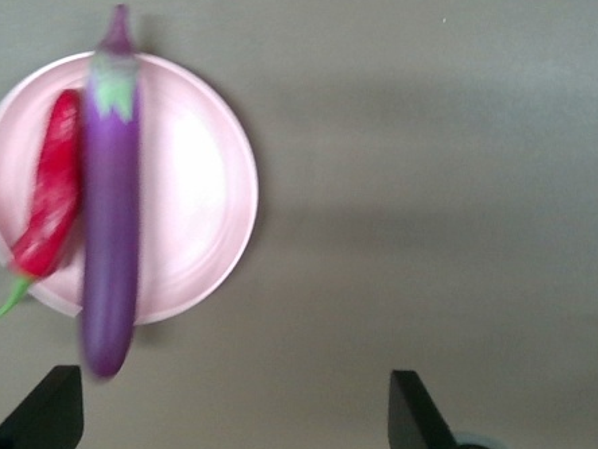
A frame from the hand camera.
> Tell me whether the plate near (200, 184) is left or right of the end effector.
left
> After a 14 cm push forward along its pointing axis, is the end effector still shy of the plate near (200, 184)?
Yep.
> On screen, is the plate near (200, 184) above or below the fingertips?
Above.
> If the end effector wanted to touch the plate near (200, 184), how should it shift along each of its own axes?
Left by 4.2 cm, up by 5.6 cm, forward by 23.3 cm.
